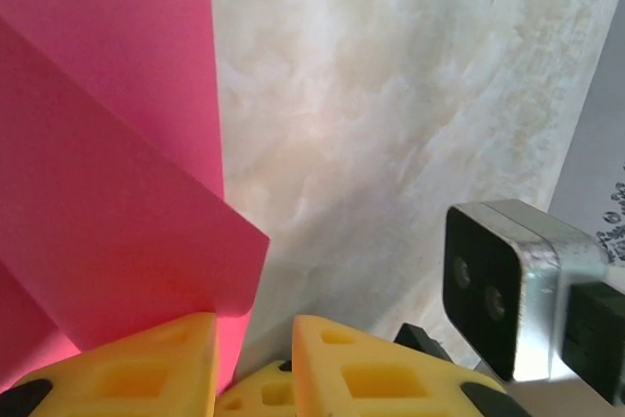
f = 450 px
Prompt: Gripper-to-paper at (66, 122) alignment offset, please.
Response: Left: 1.2 in; up: 1.9 in

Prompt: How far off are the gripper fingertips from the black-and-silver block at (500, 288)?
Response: 2.4 in

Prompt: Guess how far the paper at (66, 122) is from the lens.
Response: 2.8 in

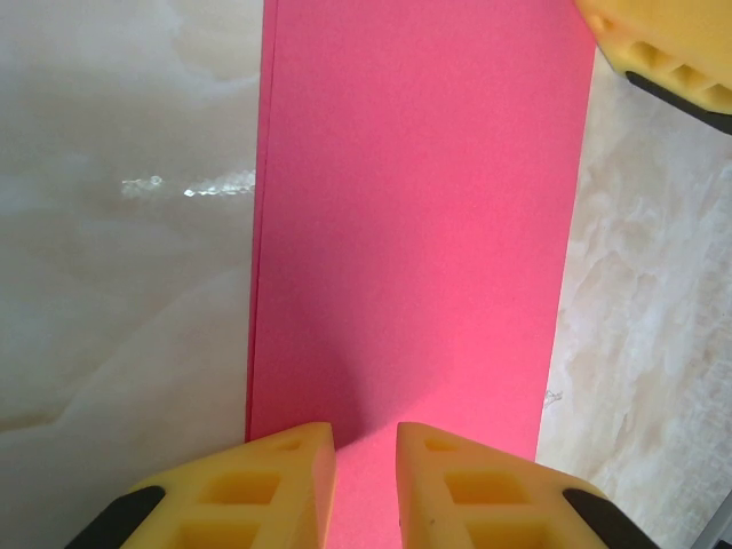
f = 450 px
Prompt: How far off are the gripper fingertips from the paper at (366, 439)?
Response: 0.2 in

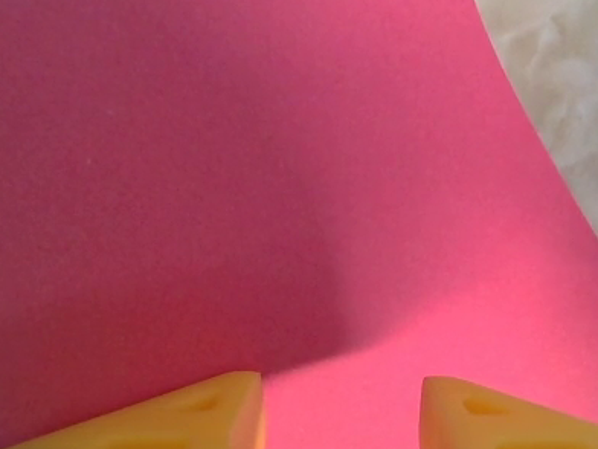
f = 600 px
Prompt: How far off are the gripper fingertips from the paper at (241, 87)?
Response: 2.0 in

